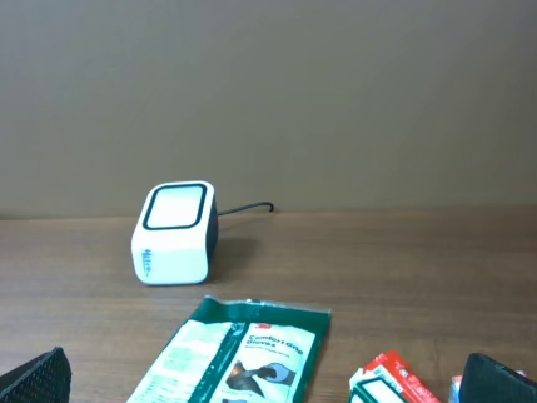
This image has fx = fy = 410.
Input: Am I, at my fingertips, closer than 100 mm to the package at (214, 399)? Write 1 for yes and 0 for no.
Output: 0
